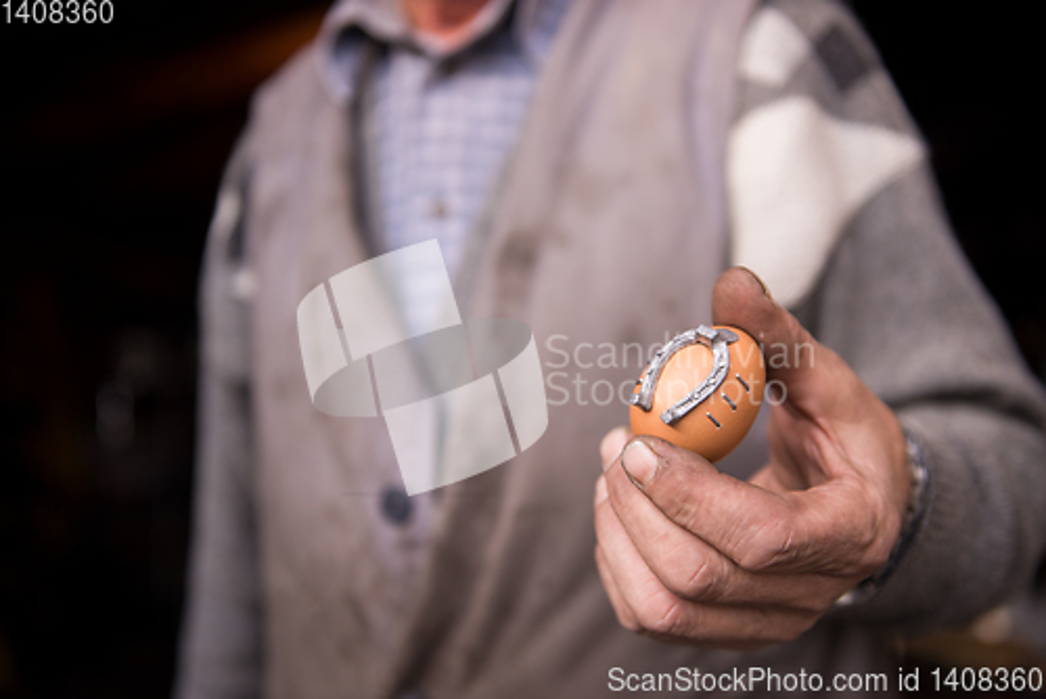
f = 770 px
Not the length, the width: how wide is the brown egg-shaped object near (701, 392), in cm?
4.2 centimetres

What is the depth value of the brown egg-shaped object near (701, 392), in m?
0.260 metres

